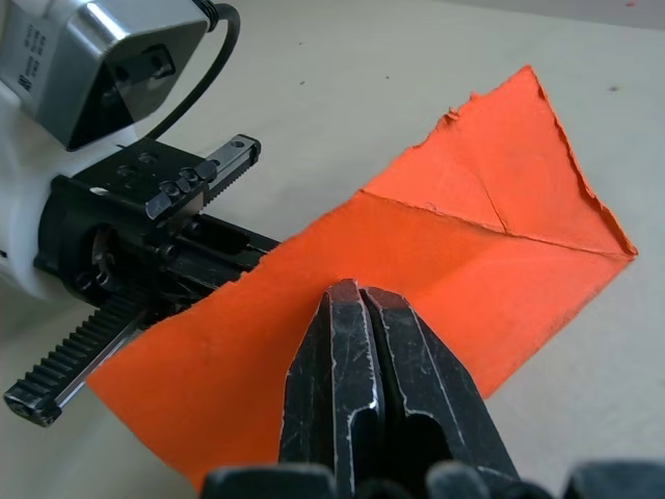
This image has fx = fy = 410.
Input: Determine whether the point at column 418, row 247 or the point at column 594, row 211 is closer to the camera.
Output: The point at column 418, row 247.
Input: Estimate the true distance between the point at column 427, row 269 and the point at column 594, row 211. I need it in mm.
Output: About 70 millimeters.
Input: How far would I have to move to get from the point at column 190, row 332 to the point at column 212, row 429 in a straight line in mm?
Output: About 24 millimeters.
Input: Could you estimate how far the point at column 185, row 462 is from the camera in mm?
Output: About 96 millimeters.
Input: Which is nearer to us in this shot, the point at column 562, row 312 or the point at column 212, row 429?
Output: The point at column 212, row 429.
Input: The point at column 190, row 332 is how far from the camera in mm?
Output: About 101 millimeters.
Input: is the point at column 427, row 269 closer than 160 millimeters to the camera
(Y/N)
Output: Y.
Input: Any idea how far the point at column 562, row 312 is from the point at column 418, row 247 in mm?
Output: About 54 millimeters.
